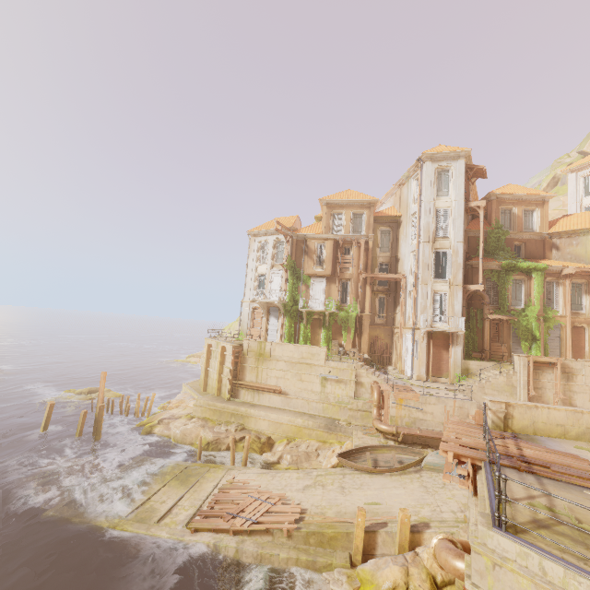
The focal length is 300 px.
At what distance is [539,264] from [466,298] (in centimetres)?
771

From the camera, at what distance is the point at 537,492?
6961 millimetres

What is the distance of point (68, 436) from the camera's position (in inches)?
1016

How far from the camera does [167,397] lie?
40375mm

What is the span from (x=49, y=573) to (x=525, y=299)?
36800 mm

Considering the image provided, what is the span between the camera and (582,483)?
736 cm

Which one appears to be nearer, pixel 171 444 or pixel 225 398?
pixel 171 444

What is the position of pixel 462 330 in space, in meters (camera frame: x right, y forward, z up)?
(13.57, 23.92, -2.88)

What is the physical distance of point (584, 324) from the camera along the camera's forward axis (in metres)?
26.5

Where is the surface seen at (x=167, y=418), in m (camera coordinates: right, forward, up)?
(-11.41, 26.36, -11.00)

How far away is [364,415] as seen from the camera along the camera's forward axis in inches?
910

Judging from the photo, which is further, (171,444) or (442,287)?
(442,287)

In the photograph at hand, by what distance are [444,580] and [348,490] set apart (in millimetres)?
5822

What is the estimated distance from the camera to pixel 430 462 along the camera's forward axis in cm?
1711

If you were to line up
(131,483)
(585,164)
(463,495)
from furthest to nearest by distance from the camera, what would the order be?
1. (585,164)
2. (131,483)
3. (463,495)

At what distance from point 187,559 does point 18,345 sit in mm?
96636

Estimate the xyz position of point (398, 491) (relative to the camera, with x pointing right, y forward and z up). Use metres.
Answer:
(5.50, 15.65, -10.44)

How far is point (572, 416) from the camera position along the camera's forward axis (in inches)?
439

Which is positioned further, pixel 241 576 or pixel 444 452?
pixel 241 576

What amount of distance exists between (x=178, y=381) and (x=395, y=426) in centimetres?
4204

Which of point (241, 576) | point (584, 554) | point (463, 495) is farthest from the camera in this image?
point (463, 495)

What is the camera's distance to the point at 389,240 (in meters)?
33.2

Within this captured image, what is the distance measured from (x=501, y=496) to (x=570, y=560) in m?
1.12
